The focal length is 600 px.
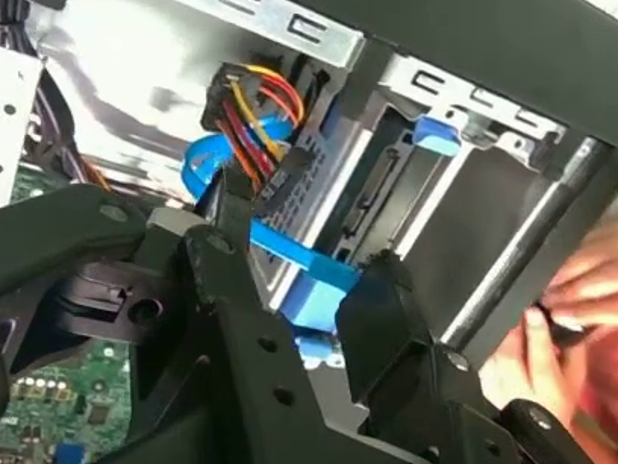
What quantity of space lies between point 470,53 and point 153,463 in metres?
0.17

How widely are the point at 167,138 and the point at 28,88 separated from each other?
0.19m

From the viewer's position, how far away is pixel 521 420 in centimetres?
11.5

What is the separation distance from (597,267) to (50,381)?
1.393ft

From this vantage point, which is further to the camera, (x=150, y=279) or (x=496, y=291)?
(x=496, y=291)

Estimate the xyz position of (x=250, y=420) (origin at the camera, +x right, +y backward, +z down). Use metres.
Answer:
(-0.007, -0.071, 0.023)

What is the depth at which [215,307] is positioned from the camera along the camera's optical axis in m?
0.09

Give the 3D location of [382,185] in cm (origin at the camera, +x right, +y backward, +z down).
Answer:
(2.8, -24.1, -1.8)

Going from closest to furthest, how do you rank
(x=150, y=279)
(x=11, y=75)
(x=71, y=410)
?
(x=150, y=279)
(x=11, y=75)
(x=71, y=410)

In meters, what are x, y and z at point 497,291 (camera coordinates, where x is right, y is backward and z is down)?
(0.082, -0.269, 0.027)

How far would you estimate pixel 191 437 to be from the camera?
0.07 m

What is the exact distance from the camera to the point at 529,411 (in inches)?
4.63

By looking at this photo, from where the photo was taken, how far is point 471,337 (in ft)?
0.91

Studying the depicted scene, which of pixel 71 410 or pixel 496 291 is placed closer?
pixel 496 291

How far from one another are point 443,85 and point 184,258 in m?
0.13

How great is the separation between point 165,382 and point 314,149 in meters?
0.18

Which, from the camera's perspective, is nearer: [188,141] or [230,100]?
[230,100]

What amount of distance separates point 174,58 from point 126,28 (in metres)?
0.03

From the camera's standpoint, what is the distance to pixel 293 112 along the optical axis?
273 mm

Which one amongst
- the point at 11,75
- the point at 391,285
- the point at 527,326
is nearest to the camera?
the point at 391,285

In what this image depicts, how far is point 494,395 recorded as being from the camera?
551 millimetres

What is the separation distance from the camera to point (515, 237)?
0.850 feet

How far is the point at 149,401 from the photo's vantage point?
3.95 inches
